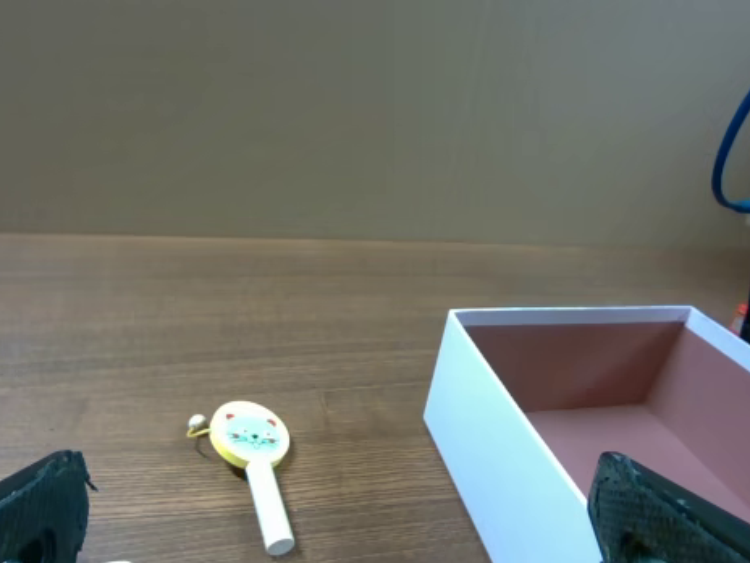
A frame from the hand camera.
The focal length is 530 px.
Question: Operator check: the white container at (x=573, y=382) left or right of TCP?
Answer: Right

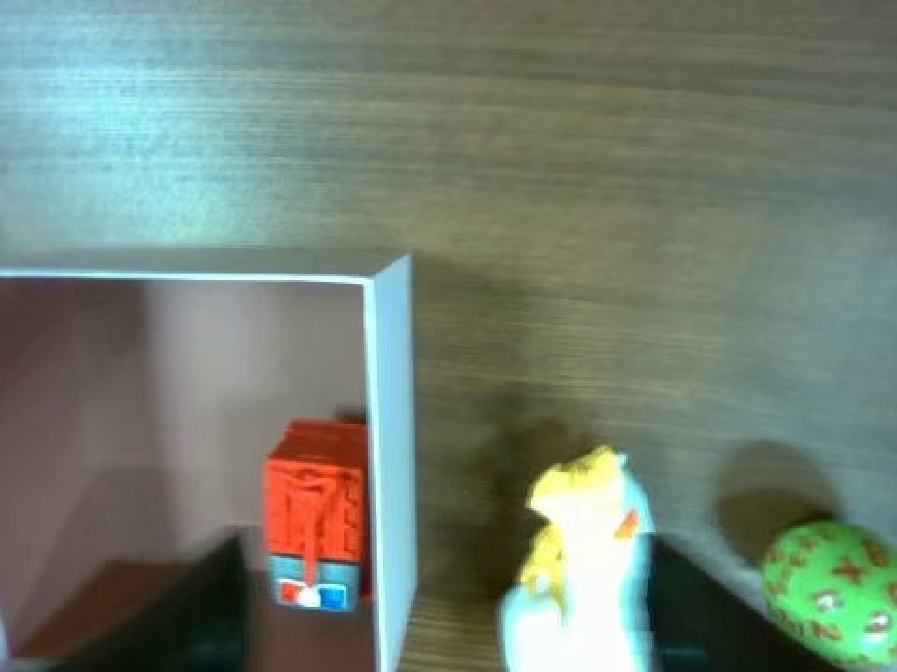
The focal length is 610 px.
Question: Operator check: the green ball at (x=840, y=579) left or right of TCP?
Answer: Right

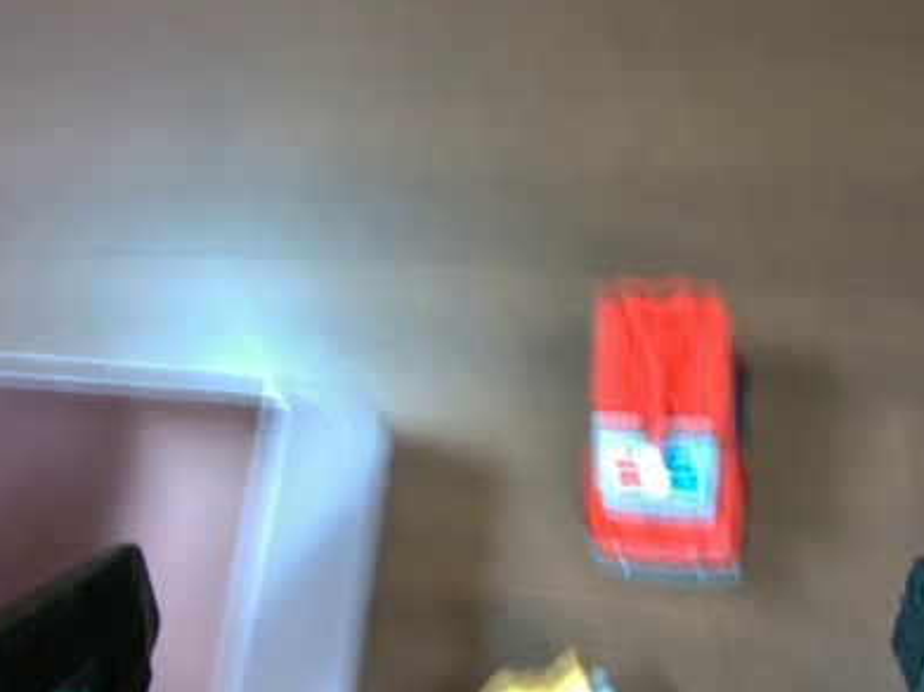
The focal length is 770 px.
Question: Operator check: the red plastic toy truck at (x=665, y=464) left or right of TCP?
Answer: Right

